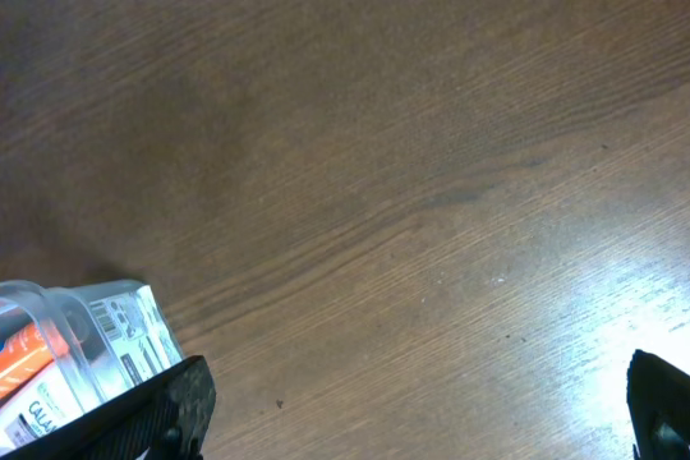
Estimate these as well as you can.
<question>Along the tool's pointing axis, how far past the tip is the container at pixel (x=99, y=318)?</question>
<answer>10.4 cm</answer>
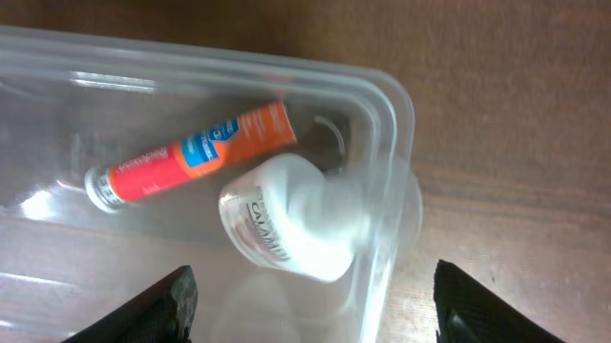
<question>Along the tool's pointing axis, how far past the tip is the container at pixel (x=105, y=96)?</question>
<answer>15.8 cm</answer>
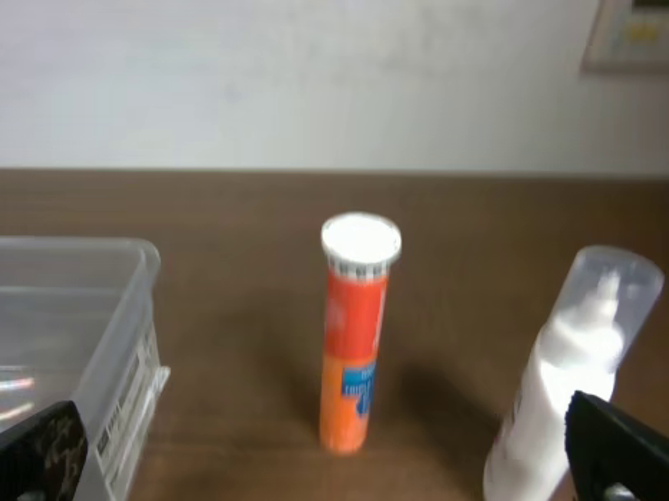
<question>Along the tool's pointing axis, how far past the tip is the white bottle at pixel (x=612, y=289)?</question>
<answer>8.4 cm</answer>
